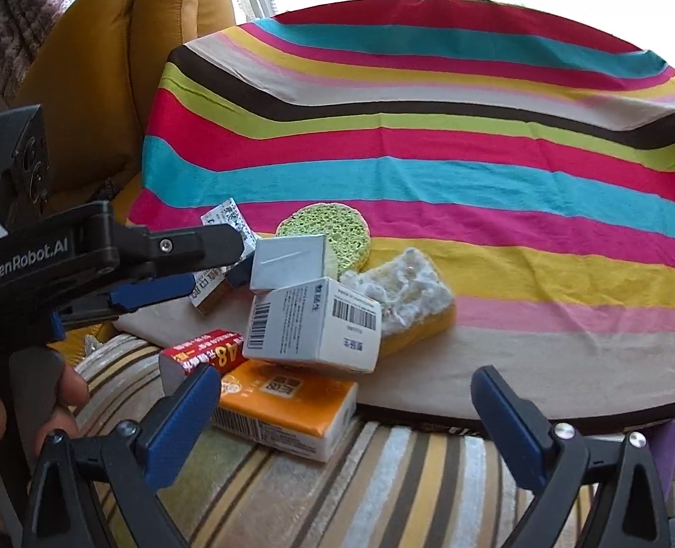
Query: Determine the additional camera distance of the orange pack @ (284, 409) over the striped cushion @ (343, 511).
Result: 0.031 m
Query: Depth reading at the point at (179, 365)?
Result: 0.140 m
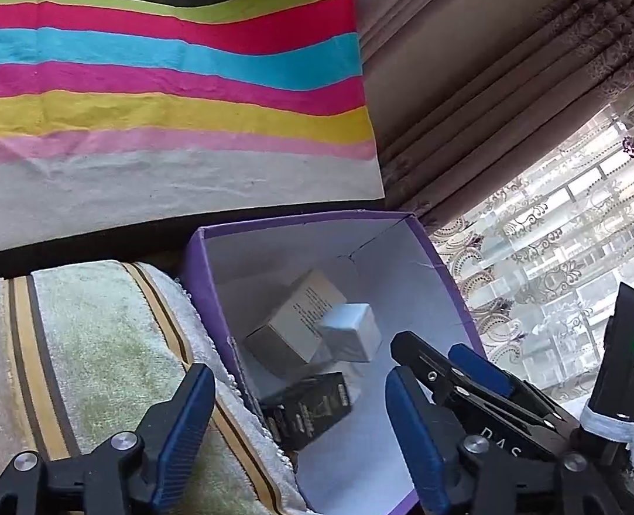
Query: Determine the additional camera distance of the point at (236, 141) over the striped towel @ (100, 399).
Result: 0.203 m
Query: Depth reading at the point at (379, 49)?
Result: 0.661 m
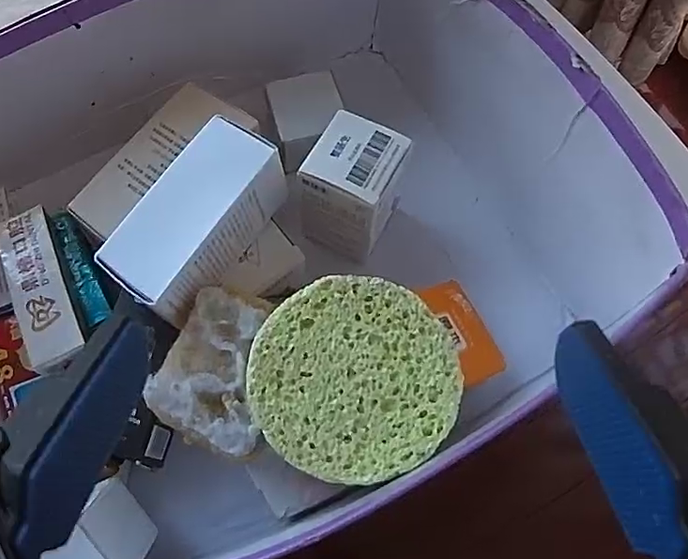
Query: Determine the additional camera distance of the point at (447, 52) over the point at (141, 435).
Result: 0.062 m
Query: Depth reading at the barcode @ (357, 178)?
Result: 0.248 m
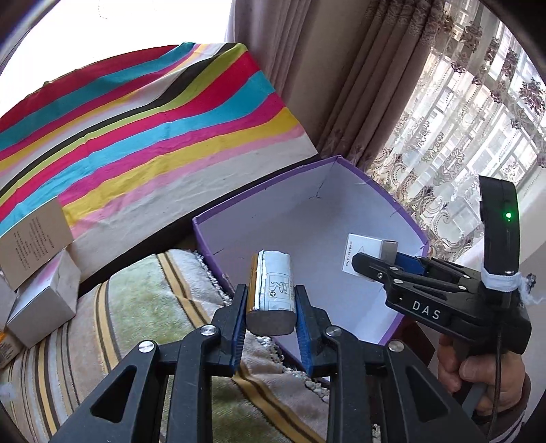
Query: Determine the additional camera distance of the rainbow-striped cloth @ (154, 126) over the small silver box @ (273, 293).
Result: 0.217 m
Query: Depth reading at the striped fringed towel @ (137, 327)?
Result: 0.103 m
